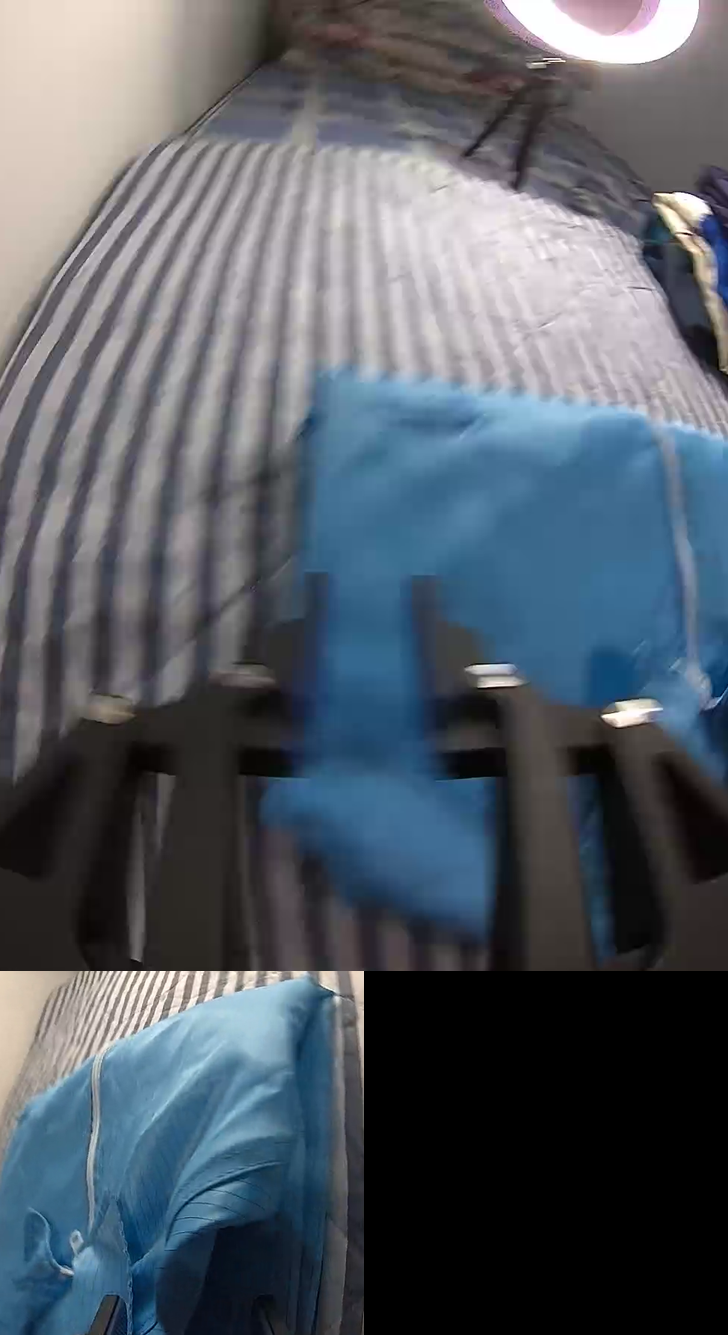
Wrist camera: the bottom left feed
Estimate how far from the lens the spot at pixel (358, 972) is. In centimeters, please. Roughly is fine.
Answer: 21cm
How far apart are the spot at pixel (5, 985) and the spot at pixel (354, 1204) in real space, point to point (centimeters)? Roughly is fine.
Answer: 72cm
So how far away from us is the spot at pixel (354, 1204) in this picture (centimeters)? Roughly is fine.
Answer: 16cm
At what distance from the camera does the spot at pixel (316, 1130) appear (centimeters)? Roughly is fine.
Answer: 17cm
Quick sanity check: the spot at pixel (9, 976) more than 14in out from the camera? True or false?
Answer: true
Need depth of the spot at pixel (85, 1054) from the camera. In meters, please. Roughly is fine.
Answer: 0.42m
